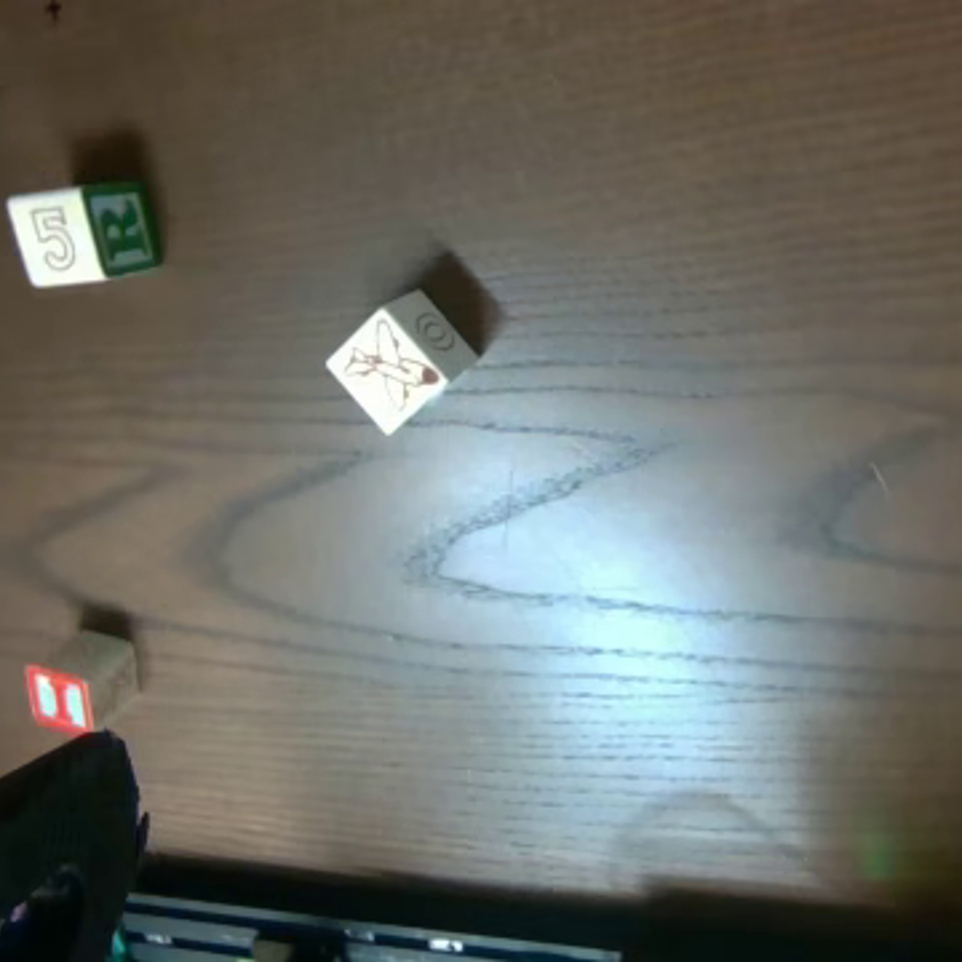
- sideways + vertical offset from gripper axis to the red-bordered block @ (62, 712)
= left 20.4 cm, then down 16.9 cm
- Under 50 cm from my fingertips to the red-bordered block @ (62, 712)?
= yep
